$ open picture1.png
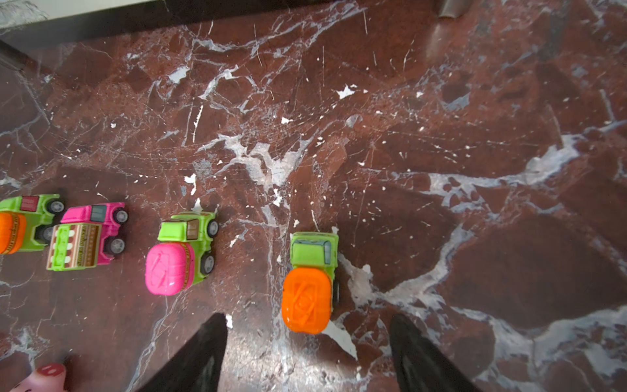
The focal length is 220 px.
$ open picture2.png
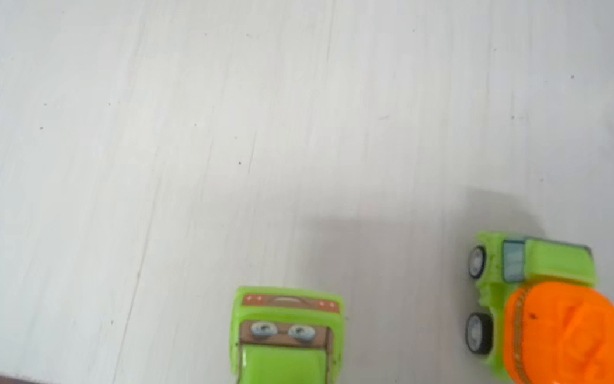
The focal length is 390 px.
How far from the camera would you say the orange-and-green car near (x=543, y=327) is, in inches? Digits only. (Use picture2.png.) 4.4
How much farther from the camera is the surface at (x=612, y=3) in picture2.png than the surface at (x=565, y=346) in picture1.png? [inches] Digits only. 3.0
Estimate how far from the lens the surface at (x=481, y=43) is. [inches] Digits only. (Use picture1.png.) 6.1
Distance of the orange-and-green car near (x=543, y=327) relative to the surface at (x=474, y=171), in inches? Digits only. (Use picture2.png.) 2.6
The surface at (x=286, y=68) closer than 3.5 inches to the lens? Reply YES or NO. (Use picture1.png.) NO.
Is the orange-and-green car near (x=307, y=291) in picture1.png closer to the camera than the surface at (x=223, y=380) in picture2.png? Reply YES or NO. YES.
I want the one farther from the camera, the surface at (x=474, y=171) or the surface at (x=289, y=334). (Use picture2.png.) surface at (x=474, y=171)
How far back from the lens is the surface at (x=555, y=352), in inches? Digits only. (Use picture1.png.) 4.5
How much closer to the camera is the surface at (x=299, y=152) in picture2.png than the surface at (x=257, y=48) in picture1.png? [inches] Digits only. 1.3
